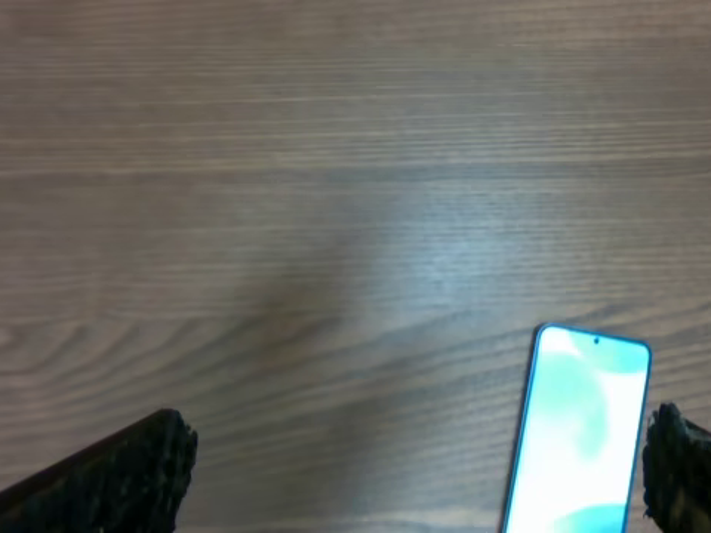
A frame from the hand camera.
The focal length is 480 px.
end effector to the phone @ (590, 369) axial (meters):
0.17
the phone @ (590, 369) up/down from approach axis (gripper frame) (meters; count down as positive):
0.12
